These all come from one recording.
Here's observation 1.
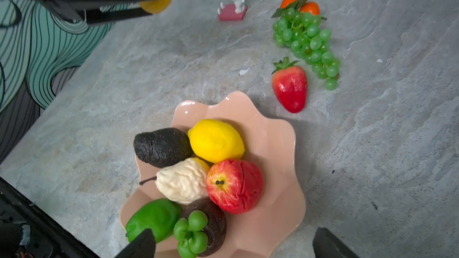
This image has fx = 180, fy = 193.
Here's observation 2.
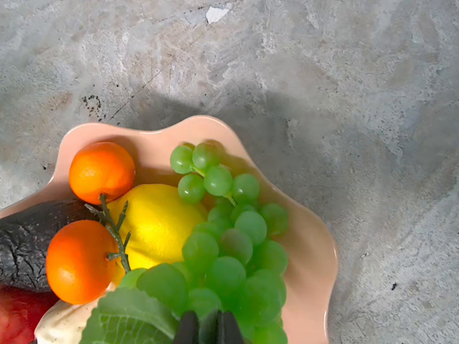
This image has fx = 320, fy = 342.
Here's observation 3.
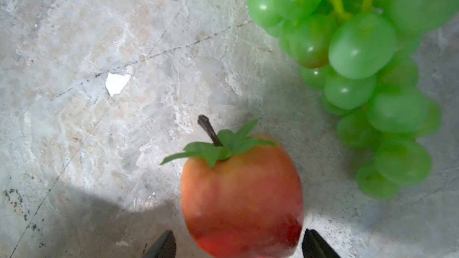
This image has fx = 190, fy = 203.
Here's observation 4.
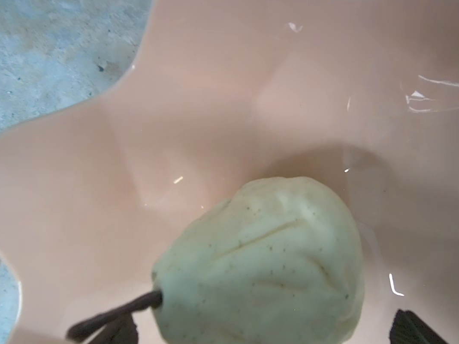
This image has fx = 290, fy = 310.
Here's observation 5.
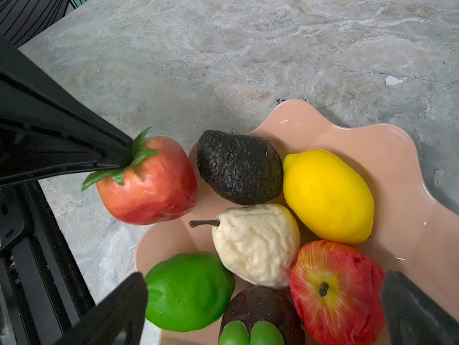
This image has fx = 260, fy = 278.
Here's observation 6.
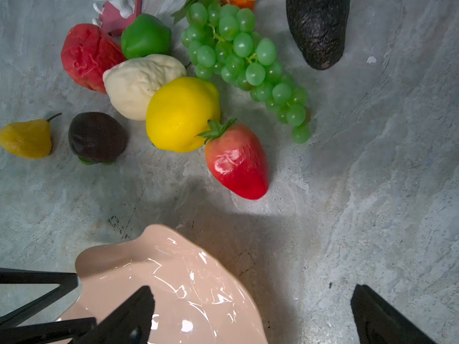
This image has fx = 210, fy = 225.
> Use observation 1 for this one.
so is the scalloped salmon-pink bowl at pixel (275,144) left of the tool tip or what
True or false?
false
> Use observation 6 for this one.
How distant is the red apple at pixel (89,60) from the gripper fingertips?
31.7 cm
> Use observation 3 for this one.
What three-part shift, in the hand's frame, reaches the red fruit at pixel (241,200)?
right 0.2 cm; up 3.4 cm; back 0.8 cm
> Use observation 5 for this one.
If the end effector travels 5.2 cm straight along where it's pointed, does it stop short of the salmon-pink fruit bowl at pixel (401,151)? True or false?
true
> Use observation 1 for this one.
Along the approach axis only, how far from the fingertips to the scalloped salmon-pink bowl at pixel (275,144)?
15.9 cm
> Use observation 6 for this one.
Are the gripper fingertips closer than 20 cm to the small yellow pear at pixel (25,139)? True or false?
false
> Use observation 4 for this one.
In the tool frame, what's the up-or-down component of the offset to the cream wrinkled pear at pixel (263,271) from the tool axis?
up 2.5 cm
